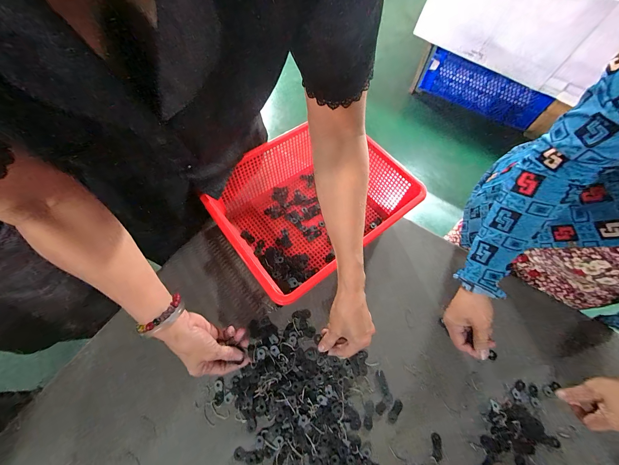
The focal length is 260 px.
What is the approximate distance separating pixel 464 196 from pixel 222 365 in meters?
1.865

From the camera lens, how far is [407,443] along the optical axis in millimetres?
449

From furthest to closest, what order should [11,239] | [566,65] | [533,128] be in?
[533,128], [566,65], [11,239]

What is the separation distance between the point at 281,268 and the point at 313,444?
0.311m

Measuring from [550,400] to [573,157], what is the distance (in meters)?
0.459

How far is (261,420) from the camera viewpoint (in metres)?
0.443

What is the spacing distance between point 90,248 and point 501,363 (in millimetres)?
701

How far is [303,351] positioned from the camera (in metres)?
0.495

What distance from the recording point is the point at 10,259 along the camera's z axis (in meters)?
0.449

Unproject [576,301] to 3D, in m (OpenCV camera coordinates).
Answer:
(0.568, 0.147, 0.554)

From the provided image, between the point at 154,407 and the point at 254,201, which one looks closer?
the point at 154,407

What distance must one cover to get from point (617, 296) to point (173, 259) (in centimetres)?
87.9

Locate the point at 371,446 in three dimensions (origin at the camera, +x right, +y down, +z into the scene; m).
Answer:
(0.106, 0.363, 0.441)

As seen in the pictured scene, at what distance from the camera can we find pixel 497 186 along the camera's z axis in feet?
1.863

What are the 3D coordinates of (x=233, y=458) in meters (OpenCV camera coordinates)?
(-0.126, 0.372, 0.428)

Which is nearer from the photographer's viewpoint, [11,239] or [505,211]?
[505,211]

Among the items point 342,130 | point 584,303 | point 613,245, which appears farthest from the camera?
point 584,303

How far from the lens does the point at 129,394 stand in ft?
1.516

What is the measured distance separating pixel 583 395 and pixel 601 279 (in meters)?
0.199

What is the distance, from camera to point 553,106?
4.941 ft

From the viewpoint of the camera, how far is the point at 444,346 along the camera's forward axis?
522mm

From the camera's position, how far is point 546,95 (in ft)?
4.898

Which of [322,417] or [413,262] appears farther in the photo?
[413,262]
